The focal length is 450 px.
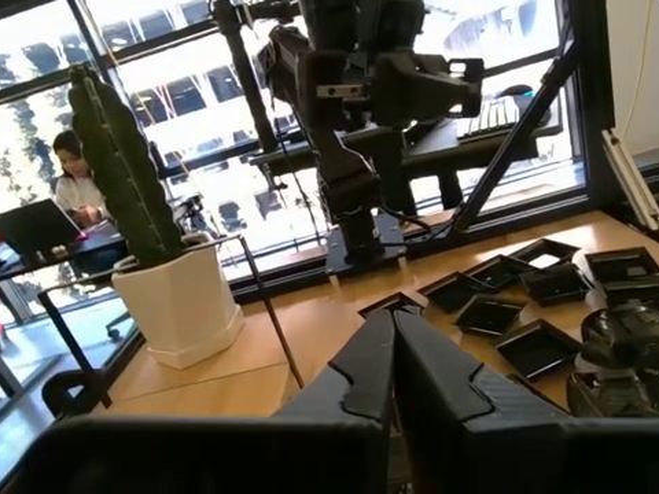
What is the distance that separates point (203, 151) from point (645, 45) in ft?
8.958

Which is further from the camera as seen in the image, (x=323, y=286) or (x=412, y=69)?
(x=323, y=286)

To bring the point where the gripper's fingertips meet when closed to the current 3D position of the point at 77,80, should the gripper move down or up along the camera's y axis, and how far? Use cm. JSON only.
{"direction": "up", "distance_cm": 19.9}

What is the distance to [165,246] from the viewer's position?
0.565 metres

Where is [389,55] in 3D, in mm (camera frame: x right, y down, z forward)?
(54, -173, 399)

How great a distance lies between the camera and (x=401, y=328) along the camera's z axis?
0.089 meters

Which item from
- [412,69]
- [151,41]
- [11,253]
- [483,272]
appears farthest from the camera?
[151,41]

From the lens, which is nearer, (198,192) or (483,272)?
(483,272)

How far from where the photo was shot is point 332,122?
16.12 inches

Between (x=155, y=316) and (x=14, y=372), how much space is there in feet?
10.072

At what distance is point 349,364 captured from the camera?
7.3cm

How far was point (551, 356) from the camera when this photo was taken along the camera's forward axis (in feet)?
1.213

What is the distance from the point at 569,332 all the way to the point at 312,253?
451 millimetres

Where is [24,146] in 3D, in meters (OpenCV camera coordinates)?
(-2.117, -0.701, 3.178)

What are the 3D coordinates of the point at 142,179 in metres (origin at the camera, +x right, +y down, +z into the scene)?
(-0.225, -0.082, 0.547)

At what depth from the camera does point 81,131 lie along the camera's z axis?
1.638ft

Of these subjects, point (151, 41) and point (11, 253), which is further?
point (151, 41)

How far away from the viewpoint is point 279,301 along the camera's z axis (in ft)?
2.219

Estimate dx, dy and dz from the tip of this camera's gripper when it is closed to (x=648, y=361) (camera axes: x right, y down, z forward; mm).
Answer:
(229, 68, 215)

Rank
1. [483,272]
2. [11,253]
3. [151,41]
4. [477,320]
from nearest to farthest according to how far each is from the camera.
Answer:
1. [477,320]
2. [483,272]
3. [11,253]
4. [151,41]

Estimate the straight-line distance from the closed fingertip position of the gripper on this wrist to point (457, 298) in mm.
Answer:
423

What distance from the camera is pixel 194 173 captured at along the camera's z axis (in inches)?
129.11

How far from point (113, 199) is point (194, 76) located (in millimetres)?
2809

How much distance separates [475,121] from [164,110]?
262.2 centimetres

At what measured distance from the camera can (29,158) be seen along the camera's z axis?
320.5 centimetres

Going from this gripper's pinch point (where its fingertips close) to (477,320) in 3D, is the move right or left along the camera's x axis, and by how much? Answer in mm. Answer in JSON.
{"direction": "right", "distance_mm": 138}

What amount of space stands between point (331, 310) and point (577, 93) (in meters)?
0.445
